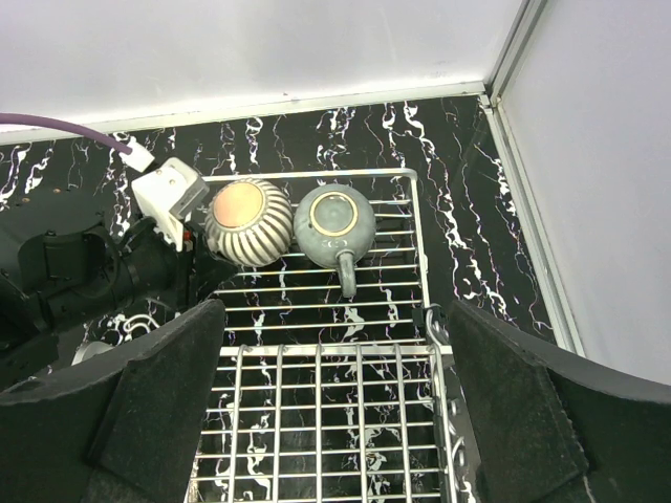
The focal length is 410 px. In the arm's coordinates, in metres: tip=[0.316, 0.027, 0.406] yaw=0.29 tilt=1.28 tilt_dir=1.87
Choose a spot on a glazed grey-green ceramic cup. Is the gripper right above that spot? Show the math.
Glazed grey-green ceramic cup: pixel (333, 219)
Spot straight below the gripper: (348, 398)
Offset right in the picture ≈ -0.011 m
Offset up in the picture ≈ 0.172 m
Picture right, in the arm's axes = (cos(yaw), sin(yaw)) = (cos(0.29), sin(0.29)) = (0.958, 0.286)
Picture up, in the arm's axes = (-sin(yaw), cos(yaw)) = (-0.286, 0.958)
Move = offset right * picture right + offset up * picture up = -0.011 * (0.958, 0.286) + 0.172 * (-0.286, 0.958) = (-0.060, 0.162) m
Goal = tip + move = (0.316, 0.027) + (-0.060, 0.162) = (0.256, 0.189) m
Distance to move = sqrt((-0.060)^2 + 0.162^2) = 0.173 m
Lined up (within 0.02 m)? 0.173 >= 0.02, so no
